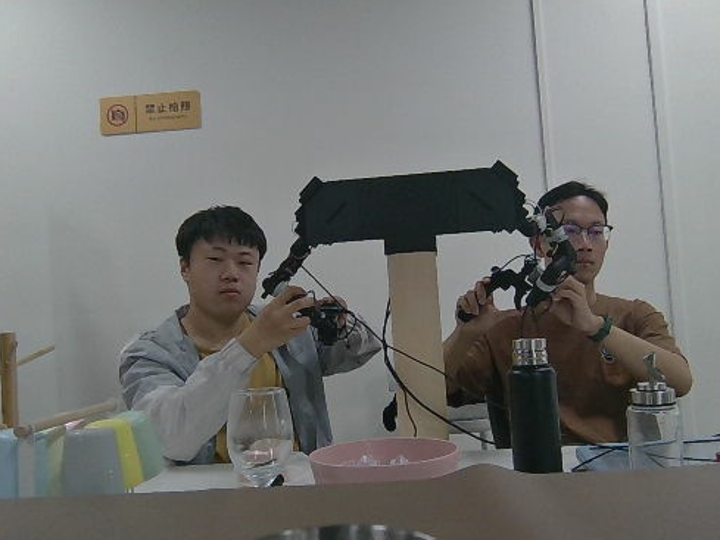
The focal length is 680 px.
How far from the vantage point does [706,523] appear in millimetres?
484

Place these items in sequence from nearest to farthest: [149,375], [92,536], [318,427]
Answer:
1. [92,536]
2. [149,375]
3. [318,427]

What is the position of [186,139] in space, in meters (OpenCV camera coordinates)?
(-0.671, -0.506, 2.670)

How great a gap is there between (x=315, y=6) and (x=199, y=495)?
235.7 centimetres

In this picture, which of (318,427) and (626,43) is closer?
(318,427)

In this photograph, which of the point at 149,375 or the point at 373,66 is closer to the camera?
the point at 149,375

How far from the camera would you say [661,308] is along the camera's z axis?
248.7cm

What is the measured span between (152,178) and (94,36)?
24.45 inches

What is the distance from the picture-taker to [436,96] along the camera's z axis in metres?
2.617

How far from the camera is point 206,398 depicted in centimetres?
131.3

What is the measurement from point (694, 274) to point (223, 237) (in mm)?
1820

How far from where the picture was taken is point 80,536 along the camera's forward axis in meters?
0.554

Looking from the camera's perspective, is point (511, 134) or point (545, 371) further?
point (511, 134)

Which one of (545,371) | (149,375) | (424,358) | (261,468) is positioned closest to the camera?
(261,468)

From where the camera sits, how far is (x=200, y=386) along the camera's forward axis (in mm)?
1294

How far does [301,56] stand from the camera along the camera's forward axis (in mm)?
2666

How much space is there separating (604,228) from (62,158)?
2061 millimetres

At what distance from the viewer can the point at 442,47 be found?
2.630 m

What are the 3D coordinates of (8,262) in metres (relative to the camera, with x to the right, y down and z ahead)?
(-1.372, -0.028, 2.675)

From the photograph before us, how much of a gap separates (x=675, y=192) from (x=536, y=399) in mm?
1857

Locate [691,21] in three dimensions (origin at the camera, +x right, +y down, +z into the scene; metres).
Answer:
(1.225, -0.920, 2.562)

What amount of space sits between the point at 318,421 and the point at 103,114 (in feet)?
5.602

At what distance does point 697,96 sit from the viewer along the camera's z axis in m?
2.540
